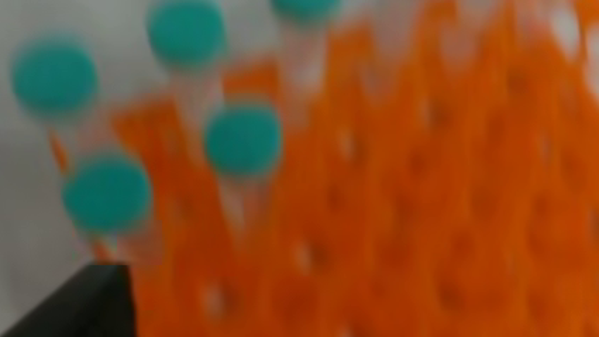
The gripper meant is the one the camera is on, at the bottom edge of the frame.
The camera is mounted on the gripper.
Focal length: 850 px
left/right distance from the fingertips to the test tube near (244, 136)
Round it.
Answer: left: 3 centimeters
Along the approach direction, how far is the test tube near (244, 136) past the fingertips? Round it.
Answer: roughly 13 centimeters
